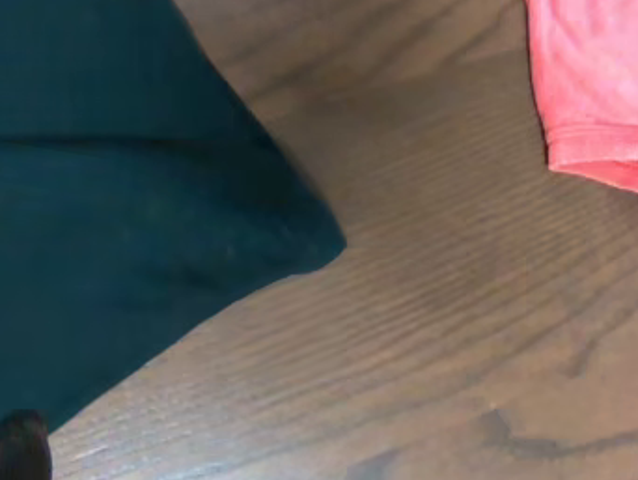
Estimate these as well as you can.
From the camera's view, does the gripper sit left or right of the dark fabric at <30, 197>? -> Right.
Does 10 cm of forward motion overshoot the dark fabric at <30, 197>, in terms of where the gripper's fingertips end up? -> No.
